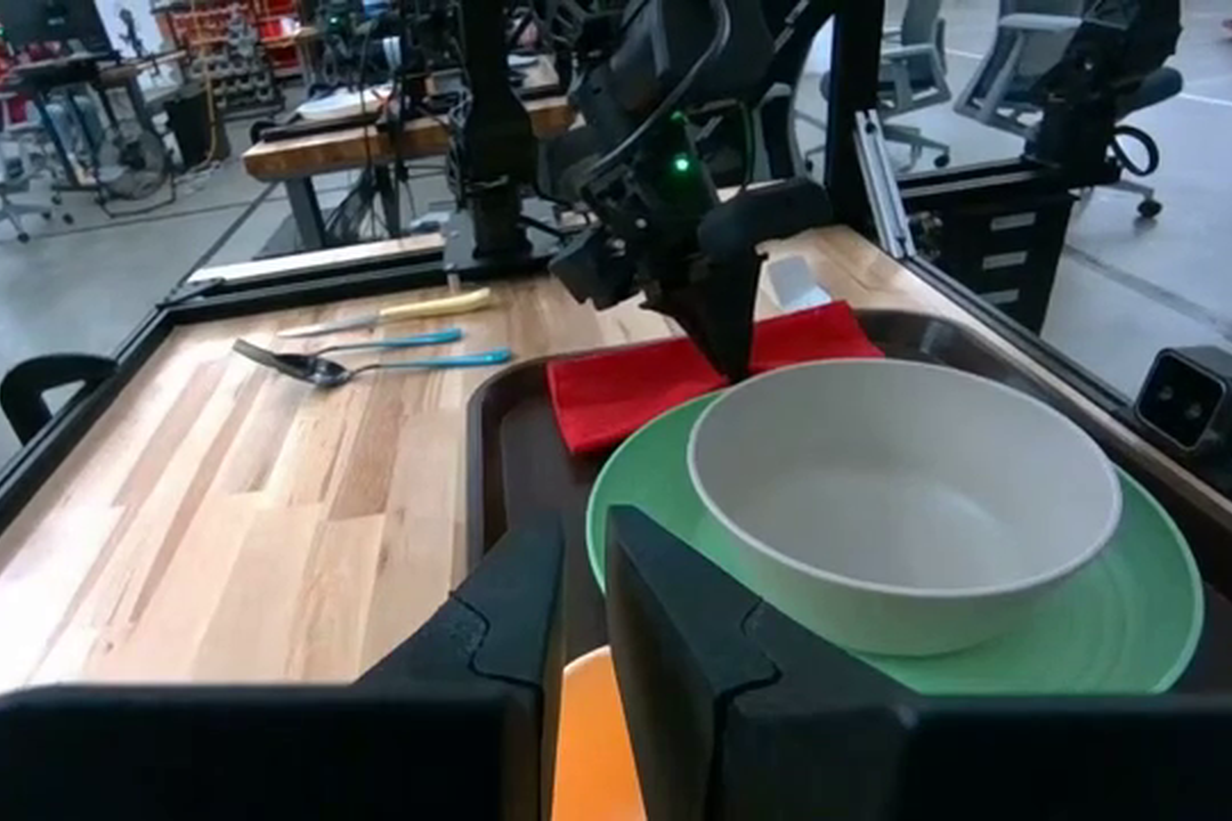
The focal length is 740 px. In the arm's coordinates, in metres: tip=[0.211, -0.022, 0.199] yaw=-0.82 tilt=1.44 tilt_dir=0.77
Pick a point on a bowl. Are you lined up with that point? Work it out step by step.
Bowl: pixel (909, 491)
Spot straight below the gripper: below the picture
Error right in the picture ≈ 0.170 m
Error up in the picture ≈ 0.242 m
Picture right, in the arm's axes = (cos(yaw), sin(yaw)) = (cos(-0.82), sin(-0.82)) = (0.682, -0.731)
Picture up, in the arm's axes = (-sin(yaw), cos(yaw)) = (0.731, 0.682)
Move = error right × picture right + error up × picture up = 0.170 × (0.682, -0.731) + 0.242 × (0.731, 0.682) = (0.293, 0.041) m
New position = tip + move = (0.211, -0.022) + (0.293, 0.041) = (0.504, 0.019) m
Length of the move = √(0.293² + 0.041²) = 0.296 m
Lined up (within 0.02 m)? 0.296 ≥ 0.02, so no
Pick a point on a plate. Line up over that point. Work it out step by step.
Plate: pixel (1105, 641)
Spot straight below the gripper: below the picture
Error right in the picture ≈ 0.203 m
Error up in the picture ≈ 0.135 m
Picture right, in the arm's axes = (cos(yaw), sin(yaw)) = (cos(-0.82), sin(-0.82)) = (0.682, -0.731)
Picture up, in the arm's axes = (-sin(yaw), cos(yaw)) = (0.731, 0.682)
Move = error right × picture right + error up × picture up = 0.203 × (0.682, -0.731) + 0.135 × (0.731, 0.682) = (0.237, -0.056) m
New position = tip + move = (0.211, -0.022) + (0.237, -0.056) = (0.448, -0.078) m
Length of the move = √(0.237² + (-0.056)²) = 0.244 m
Already lined up (within 0.02 m)? 0.244 ≥ 0.02, so no
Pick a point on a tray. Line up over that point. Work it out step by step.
Tray: pixel (532, 480)
Spot straight below the gripper: below the picture
Error right in the picture ≈ -0.035 m
Error up in the picture ≈ 0.317 m
Picture right, in the arm's axes = (cos(yaw), sin(yaw)) = (cos(-0.82), sin(-0.82)) = (0.682, -0.731)
Picture up, in the arm's axes = (-sin(yaw), cos(yaw)) = (0.731, 0.682)
Move = error right × picture right + error up × picture up = -0.035 × (0.682, -0.731) + 0.317 × (0.731, 0.682) = (0.208, 0.242) m
New position = tip + move = (0.211, -0.022) + (0.208, 0.242) = (0.419, 0.220) m
Length of the move = √(0.208² + 0.242²) = 0.319 m
Already lined up (within 0.02 m)? 0.319 ≥ 0.02, so no
